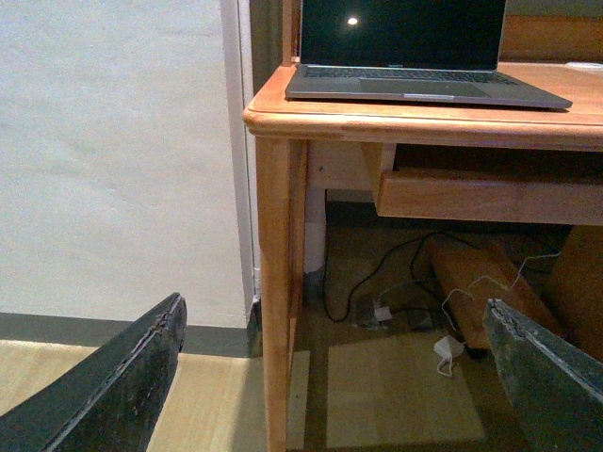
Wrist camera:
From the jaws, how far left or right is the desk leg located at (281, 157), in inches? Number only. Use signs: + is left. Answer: +1.1
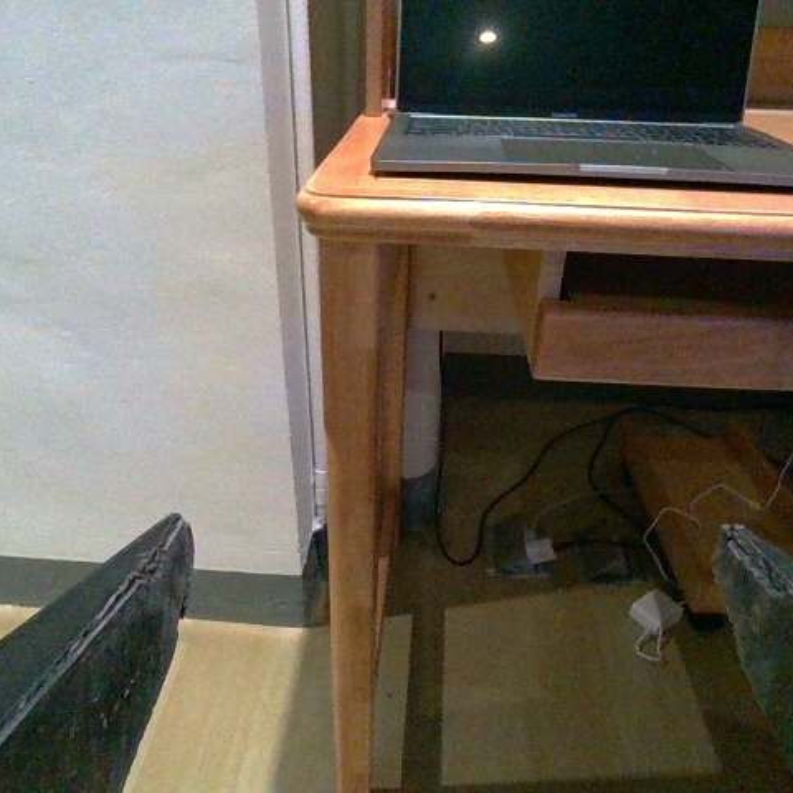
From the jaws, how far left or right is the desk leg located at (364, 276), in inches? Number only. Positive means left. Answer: +1.0
